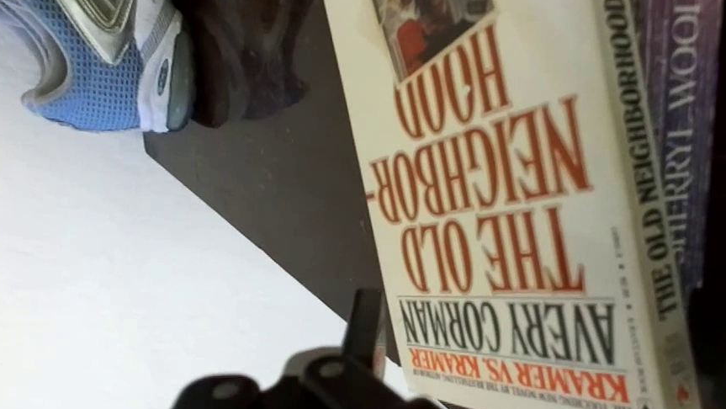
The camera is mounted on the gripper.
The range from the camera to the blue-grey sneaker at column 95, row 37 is 45.0 cm.
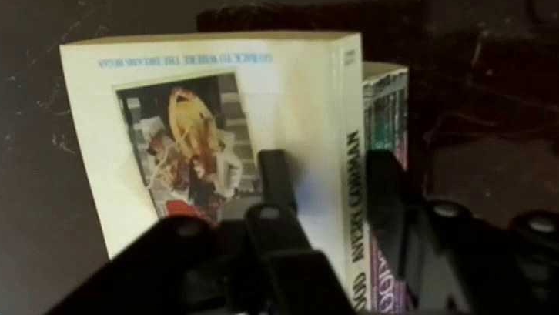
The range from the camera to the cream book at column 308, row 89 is 15.2 cm.
